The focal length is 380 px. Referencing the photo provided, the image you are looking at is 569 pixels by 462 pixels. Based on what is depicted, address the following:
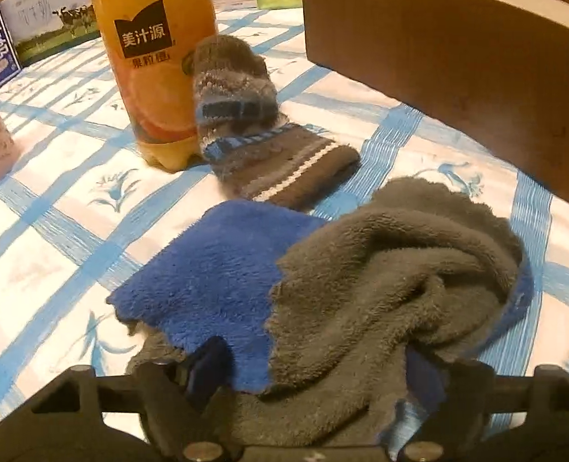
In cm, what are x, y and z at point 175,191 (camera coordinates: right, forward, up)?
(-8.0, 26.6, 2.9)

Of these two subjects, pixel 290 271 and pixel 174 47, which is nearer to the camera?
pixel 290 271

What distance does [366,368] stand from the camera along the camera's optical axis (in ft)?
0.429

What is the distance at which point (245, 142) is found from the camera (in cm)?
24.0

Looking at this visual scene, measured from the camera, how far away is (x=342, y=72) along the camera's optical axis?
1.230 feet

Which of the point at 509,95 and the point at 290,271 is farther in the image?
the point at 509,95

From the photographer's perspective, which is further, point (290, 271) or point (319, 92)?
point (319, 92)

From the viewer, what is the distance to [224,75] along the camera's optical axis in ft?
0.743

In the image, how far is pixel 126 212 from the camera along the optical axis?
0.849 ft

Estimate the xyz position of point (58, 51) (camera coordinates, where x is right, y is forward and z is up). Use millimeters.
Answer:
(-560, 726, 444)

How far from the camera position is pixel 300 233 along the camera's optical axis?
0.176 m

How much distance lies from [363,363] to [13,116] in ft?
2.036

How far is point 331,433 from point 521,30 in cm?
25.7

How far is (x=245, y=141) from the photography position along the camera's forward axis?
9.50 inches

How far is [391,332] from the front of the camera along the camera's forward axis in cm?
13.6

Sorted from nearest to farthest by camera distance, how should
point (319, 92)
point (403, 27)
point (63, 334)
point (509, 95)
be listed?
1. point (63, 334)
2. point (509, 95)
3. point (403, 27)
4. point (319, 92)

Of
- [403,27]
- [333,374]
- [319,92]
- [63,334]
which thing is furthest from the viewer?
[319,92]

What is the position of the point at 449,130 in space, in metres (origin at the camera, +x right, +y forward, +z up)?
(0.135, 0.284, 0.085)

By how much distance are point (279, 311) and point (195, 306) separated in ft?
0.133

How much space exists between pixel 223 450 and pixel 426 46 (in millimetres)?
305

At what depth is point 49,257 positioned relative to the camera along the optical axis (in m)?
0.237

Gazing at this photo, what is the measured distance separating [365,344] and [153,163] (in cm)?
23.5

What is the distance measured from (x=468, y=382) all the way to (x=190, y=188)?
0.749ft
